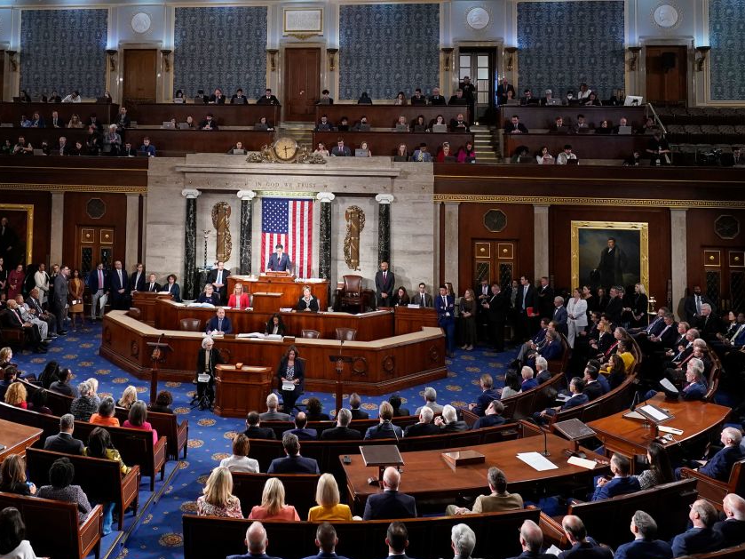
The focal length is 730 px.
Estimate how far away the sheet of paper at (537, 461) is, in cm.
656.6
